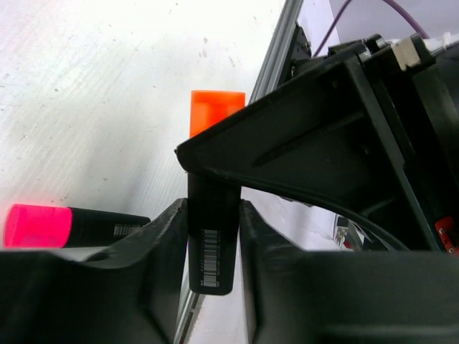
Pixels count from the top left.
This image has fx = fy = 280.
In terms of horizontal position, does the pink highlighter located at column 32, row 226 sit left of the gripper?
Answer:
Yes.
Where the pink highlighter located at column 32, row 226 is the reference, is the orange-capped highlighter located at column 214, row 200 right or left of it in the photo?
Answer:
Right.
